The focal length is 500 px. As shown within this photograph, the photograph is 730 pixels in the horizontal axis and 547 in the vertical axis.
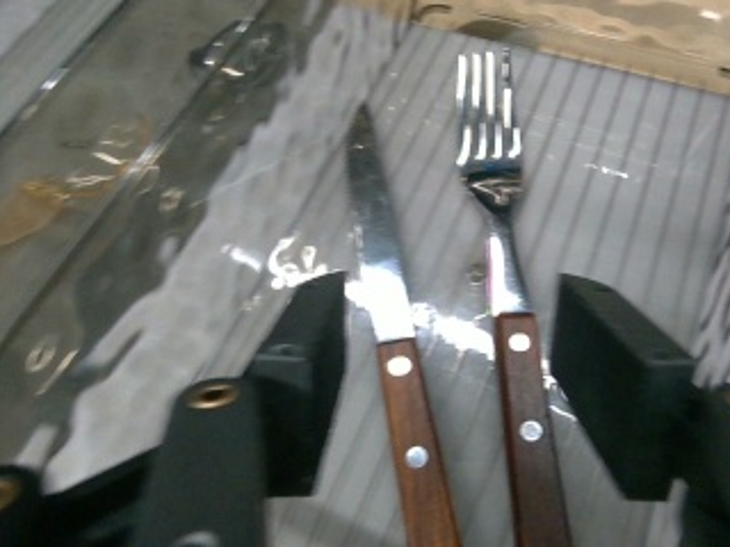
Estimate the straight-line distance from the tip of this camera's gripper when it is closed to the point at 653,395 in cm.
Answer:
5.2

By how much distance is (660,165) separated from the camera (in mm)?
183

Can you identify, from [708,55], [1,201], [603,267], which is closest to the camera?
[1,201]

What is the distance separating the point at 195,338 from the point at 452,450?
0.091 m

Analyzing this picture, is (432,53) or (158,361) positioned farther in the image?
(432,53)

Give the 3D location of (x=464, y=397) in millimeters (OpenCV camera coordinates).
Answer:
(33, 41, 160)

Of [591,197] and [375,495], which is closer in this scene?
[375,495]

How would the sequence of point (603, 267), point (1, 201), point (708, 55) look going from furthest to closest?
point (708, 55) → point (603, 267) → point (1, 201)

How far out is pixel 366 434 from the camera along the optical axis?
16.0cm

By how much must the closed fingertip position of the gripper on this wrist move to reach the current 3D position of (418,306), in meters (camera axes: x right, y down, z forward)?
(0.002, 0.005, 0.064)

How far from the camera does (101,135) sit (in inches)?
6.09

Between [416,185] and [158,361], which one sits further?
[416,185]

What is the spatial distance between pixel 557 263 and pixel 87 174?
0.156m

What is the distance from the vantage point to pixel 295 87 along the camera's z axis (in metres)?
0.169

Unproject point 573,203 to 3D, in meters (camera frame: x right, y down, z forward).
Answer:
(0.079, -0.026, 0.182)

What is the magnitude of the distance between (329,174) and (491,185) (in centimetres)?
6.5

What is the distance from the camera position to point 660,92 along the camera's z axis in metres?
0.197

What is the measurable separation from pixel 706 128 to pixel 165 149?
0.196 metres

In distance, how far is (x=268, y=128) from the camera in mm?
164

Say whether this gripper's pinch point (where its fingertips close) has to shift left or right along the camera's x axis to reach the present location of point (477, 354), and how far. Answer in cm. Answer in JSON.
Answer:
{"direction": "right", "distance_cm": 2.1}

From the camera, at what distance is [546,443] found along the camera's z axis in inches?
5.40

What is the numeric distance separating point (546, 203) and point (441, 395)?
8.3cm

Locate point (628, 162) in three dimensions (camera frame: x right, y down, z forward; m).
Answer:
(0.103, -0.043, 0.186)

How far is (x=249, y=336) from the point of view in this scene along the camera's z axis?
18.1 centimetres

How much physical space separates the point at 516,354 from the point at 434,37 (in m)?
0.156

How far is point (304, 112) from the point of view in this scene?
0.179 meters

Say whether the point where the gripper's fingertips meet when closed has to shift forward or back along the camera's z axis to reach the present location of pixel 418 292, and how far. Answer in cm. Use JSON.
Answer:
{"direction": "forward", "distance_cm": 6.6}
